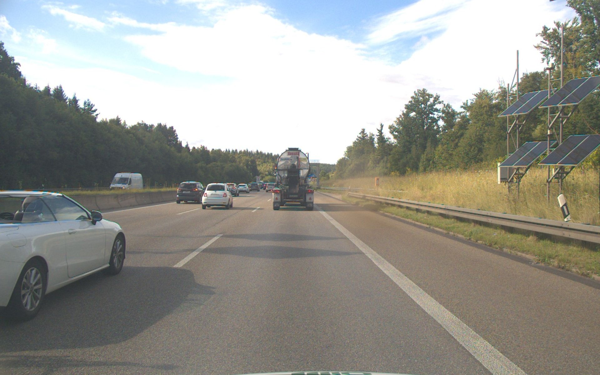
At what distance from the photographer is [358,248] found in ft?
39.5

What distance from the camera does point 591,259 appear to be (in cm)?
952

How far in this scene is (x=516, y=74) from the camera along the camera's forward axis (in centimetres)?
1819

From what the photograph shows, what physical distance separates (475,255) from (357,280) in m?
4.22

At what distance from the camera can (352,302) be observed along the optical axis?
6.48 meters

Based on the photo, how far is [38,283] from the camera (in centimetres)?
579

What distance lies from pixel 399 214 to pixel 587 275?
52.3ft

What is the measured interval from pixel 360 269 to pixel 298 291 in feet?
7.47

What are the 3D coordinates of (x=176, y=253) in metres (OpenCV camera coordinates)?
(-2.85, 1.45, 11.18)

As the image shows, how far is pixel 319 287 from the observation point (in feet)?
24.9

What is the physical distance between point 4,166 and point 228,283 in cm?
5749

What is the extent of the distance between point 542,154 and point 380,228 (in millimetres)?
5852

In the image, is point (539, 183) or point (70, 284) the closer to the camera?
point (70, 284)

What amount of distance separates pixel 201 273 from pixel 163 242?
4860 millimetres

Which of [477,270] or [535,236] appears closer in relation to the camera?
[477,270]

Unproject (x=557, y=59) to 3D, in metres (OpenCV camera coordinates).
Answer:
(7.63, -3.58, 15.22)

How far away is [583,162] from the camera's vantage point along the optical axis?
13.6 metres

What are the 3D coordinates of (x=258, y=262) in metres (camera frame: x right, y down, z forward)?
(-0.90, 1.45, 9.90)

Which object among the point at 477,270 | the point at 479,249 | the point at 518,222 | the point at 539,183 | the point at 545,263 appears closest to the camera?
the point at 477,270

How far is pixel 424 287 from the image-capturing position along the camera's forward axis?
757 centimetres

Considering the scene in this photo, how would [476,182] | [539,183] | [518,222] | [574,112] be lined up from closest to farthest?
1. [518,222]
2. [574,112]
3. [539,183]
4. [476,182]

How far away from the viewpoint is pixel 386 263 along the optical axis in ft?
32.2

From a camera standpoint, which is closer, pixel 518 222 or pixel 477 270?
pixel 477 270
